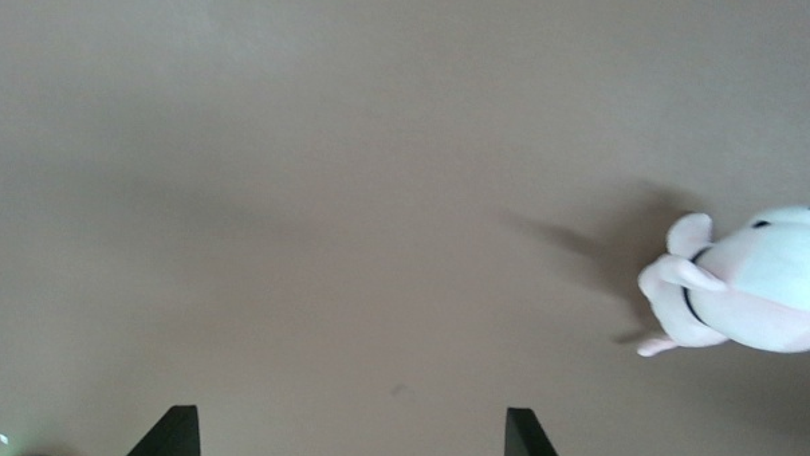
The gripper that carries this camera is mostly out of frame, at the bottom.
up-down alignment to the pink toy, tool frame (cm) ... up by 1.2
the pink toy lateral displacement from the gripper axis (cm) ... right by 25.9
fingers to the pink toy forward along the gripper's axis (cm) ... 19.9
